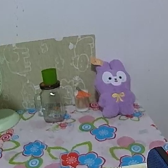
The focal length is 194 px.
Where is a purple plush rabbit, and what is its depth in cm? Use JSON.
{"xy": [114, 88], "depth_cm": 66.5}
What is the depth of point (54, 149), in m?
0.54
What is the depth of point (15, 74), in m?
0.77
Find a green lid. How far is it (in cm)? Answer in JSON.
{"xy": [49, 76], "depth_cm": 64.1}
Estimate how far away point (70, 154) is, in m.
0.51
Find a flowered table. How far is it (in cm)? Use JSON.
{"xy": [56, 160], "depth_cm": 49.0}
